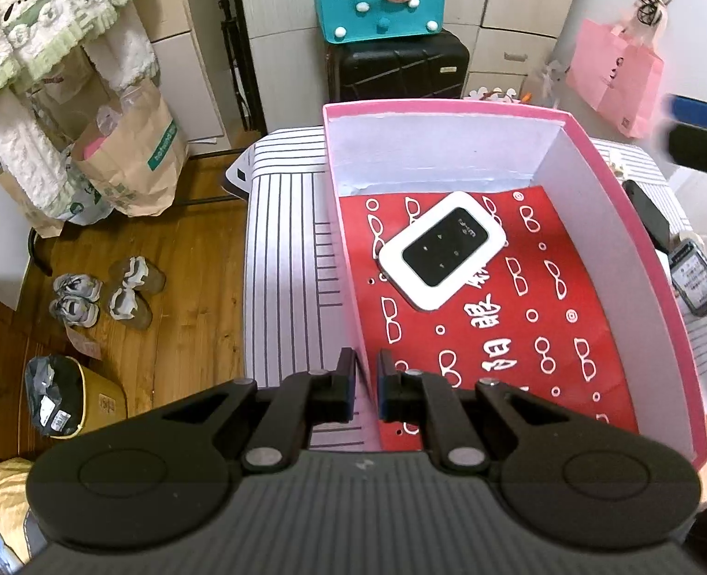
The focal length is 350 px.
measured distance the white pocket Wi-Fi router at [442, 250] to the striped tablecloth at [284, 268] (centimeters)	12.1
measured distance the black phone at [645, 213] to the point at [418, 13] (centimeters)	67.6
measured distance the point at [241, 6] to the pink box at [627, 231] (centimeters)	94.8
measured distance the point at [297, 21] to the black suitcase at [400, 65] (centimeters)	31.7
